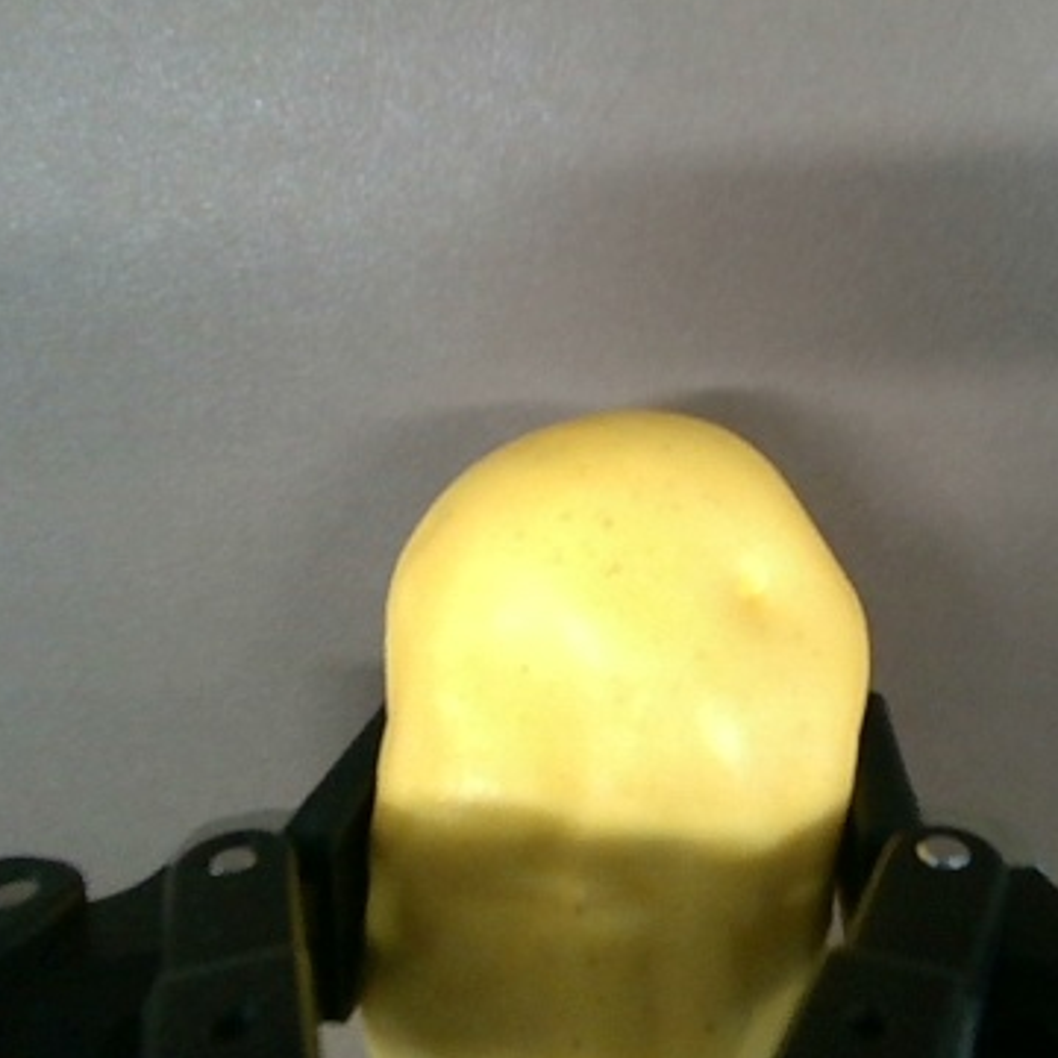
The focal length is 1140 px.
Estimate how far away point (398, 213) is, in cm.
15.6
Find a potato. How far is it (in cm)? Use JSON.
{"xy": [630, 645], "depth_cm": 12.2}
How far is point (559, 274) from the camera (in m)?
0.156
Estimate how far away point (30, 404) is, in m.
0.161
